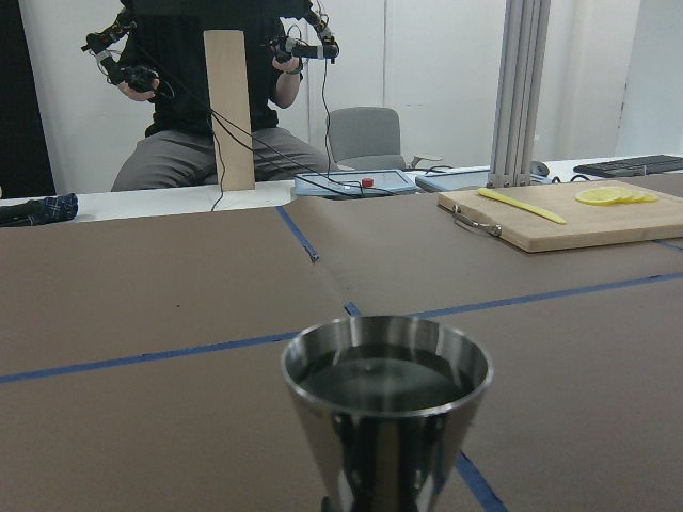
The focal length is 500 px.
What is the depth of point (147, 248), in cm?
58.9
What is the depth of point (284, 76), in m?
1.659
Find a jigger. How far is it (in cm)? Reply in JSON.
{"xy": [387, 389], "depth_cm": 19.1}
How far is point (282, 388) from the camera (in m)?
0.325
